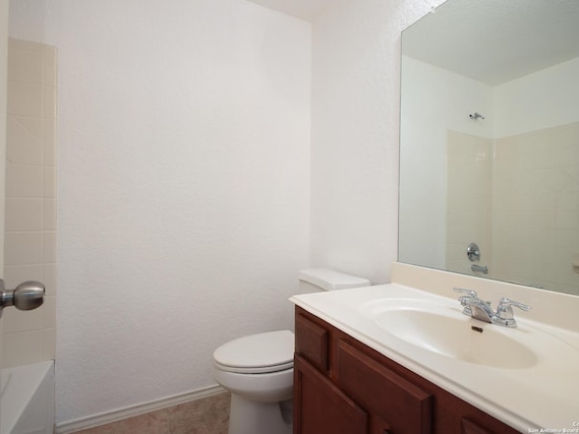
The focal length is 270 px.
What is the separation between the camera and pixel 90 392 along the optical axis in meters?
1.34

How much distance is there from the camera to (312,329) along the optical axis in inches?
34.3

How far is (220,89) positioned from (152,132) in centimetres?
47

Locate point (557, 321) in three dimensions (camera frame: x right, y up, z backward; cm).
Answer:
(71, -28, -73)

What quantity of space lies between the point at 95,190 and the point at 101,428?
3.84 feet

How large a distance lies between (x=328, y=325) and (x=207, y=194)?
1.08 m

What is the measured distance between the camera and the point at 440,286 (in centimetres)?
102

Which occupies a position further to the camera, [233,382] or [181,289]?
[181,289]

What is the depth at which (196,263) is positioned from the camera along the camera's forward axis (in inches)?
61.8

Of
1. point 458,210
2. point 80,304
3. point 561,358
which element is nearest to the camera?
point 561,358

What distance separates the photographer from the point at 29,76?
4.08 feet

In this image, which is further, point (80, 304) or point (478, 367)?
point (80, 304)

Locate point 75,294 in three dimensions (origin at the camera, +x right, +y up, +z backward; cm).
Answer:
(-104, -37, -132)

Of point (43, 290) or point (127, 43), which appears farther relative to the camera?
point (127, 43)

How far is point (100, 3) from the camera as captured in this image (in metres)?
1.36

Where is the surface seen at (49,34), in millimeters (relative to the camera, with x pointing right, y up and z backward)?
(-1126, 859, -1280)

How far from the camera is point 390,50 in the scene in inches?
50.7

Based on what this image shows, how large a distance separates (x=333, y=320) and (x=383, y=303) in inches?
10.0

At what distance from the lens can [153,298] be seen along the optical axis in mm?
1472

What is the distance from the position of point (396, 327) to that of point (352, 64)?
1.36 meters

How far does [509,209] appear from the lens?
88 cm

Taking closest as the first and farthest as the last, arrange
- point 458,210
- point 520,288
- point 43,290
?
point 43,290 < point 520,288 < point 458,210

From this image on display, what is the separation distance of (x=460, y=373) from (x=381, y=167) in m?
0.99
